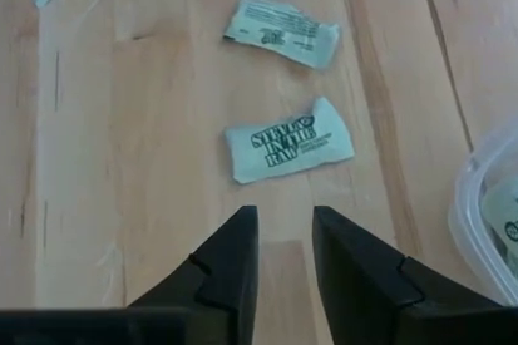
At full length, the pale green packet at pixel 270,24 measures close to 5.8 centimetres.
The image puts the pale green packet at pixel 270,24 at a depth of 22.1 centimetres.
